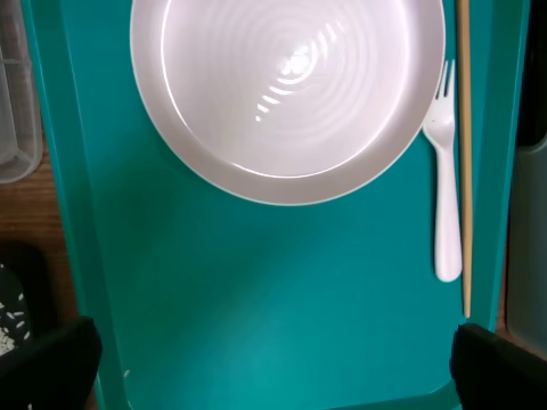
- So how far away from us is the point at (x=50, y=41) in this picture? Roughly is fine. Tell me briefly.
- Maybe 0.21m.
- Less than 0.14m from the camera: is that where the point at (x=178, y=170) is? (Y/N)
- N
- So how far away from us is the point at (x=67, y=136) in this picture? Roughly is fine. Tell me briefly.
- Maybe 0.23m.
- What's the depth to the point at (x=201, y=22)? Roughly is fine. Tell me briefly.
- 0.22m, roughly.
- How far apart are the point at (x=67, y=136) and the point at (x=58, y=256) in real space, point to point? Roughly is fine. Answer in a sentence.
- I'd say 0.08m.
- Could you estimate how far the point at (x=113, y=106) is from the camera? Roughly is fine. Tell me briefly.
- Close to 0.23m.
- Is the point at (x=58, y=256) out past 0.35m from the camera? (Y/N)
- N
- how far is the point at (x=201, y=22) from the point at (x=50, y=41) in real life
Roughly is fine. Tell me briefly.
- 0.09m
